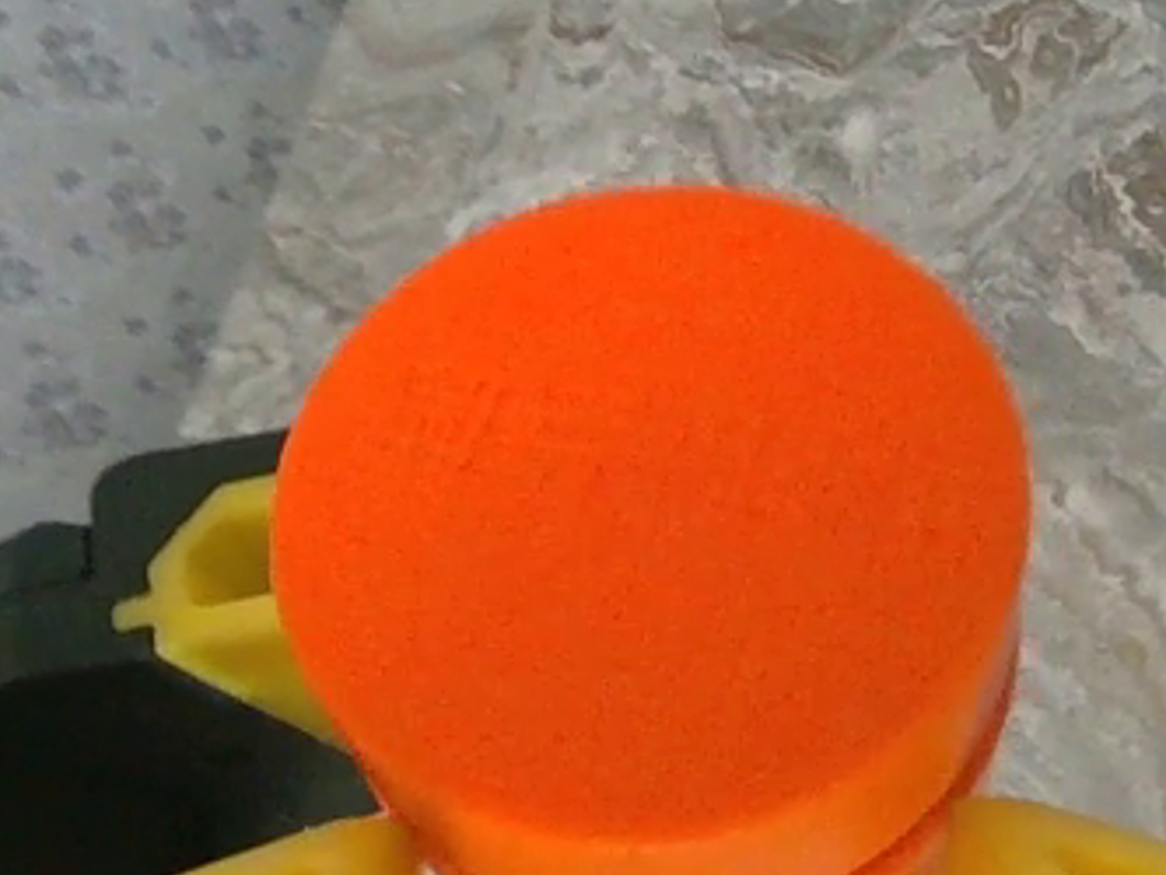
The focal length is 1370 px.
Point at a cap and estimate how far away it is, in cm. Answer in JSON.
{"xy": [653, 530], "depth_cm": 8.5}
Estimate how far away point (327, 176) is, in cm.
70.5
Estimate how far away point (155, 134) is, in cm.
74.9
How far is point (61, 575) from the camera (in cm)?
14.5
